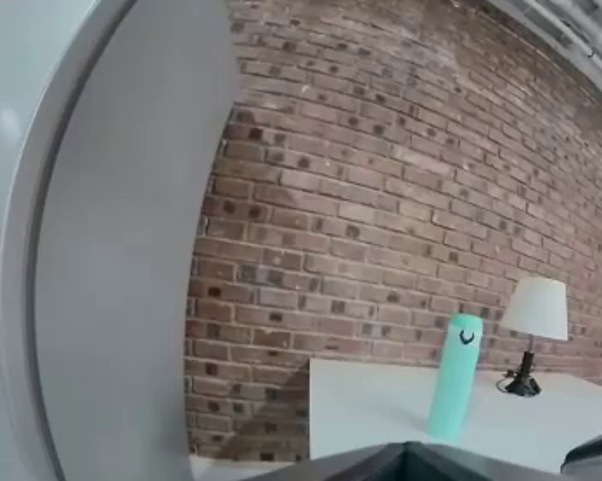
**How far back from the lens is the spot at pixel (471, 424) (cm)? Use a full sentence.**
From where the picture was taken, the spot at pixel (471, 424) is about 34.8 centimetres away.

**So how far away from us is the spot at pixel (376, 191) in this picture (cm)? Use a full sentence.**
Measured from the camera, the spot at pixel (376, 191) is 82.1 centimetres away.

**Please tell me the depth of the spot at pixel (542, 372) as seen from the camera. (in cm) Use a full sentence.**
Relative to the camera, the spot at pixel (542, 372) sits at a depth of 69.5 centimetres.

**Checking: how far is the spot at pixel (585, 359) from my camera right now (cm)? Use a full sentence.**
The distance from the camera to the spot at pixel (585, 359) is 71.9 centimetres.

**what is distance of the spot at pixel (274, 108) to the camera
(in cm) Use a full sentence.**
The distance from the camera to the spot at pixel (274, 108) comes out to 85.6 centimetres.

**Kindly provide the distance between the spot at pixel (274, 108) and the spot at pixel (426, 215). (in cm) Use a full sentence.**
The spot at pixel (274, 108) and the spot at pixel (426, 215) are 58.7 centimetres apart.

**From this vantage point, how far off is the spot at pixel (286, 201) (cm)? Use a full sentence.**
Relative to the camera, the spot at pixel (286, 201) sits at a depth of 81.7 centimetres.

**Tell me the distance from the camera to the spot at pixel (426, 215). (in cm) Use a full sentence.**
Seen from the camera, the spot at pixel (426, 215) lies at a depth of 81.2 centimetres.

